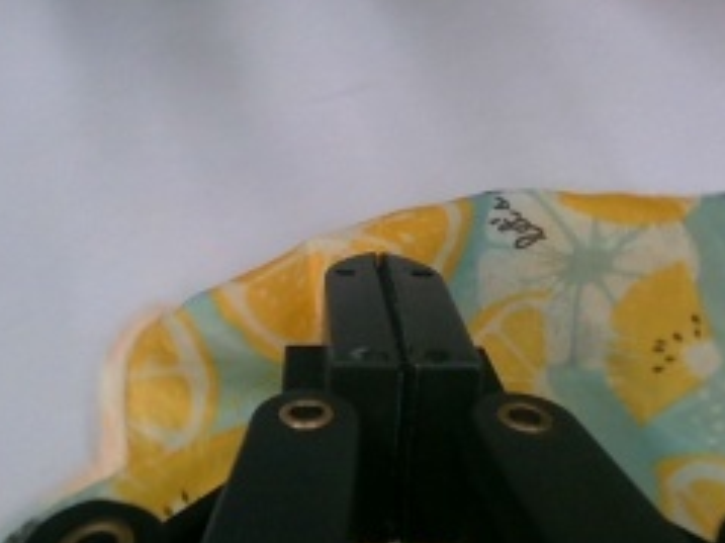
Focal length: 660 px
Q: Point [580, 59] is less than 30 cm from camera, true?
[A] Yes [B] No
A: A
Q: Point [404, 225] is less than 30 cm from camera, true?
[A] Yes [B] No
A: A
Q: Point [1, 371] is less than 28 cm from camera, true?
[A] Yes [B] No
A: A
Q: Point [192, 456] is less than 5.3 cm from camera, true?
[A] No [B] Yes
A: A
Q: Point [159, 77] is less than 25 cm from camera, true?
[A] No [B] Yes
A: B
Q: Point [59, 210] is less than 20 cm from camera, true?
[A] Yes [B] No
A: A
Q: How far apart, point to point, are point [59, 210] and point [404, 225]?
[A] 5 cm [B] 3 cm [C] 8 cm
A: C
